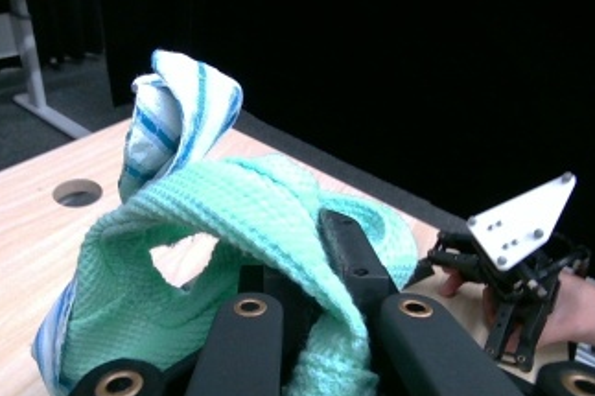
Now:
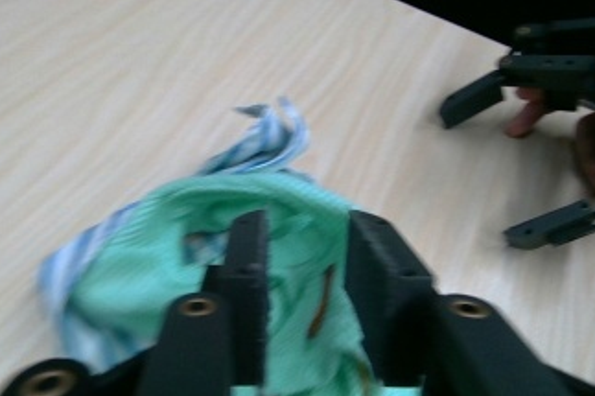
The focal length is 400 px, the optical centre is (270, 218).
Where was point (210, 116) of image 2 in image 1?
hidden
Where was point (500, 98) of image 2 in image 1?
[433, 272]
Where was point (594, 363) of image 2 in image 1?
out of view
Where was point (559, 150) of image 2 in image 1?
[474, 306]
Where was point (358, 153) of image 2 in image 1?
hidden
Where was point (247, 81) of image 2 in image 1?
hidden
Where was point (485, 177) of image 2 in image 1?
hidden
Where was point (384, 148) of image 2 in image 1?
hidden
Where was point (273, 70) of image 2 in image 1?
hidden
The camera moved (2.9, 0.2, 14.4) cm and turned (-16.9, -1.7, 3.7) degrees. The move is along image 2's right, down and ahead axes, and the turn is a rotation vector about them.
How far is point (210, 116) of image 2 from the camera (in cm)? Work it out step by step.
Match in image 1: hidden, so can't triangulate
Depth by eye ≈ 25.1 cm
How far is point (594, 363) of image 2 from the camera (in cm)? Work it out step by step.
Match in image 1: out of view, so can't triangulate
Depth by eye ≈ 19.4 cm
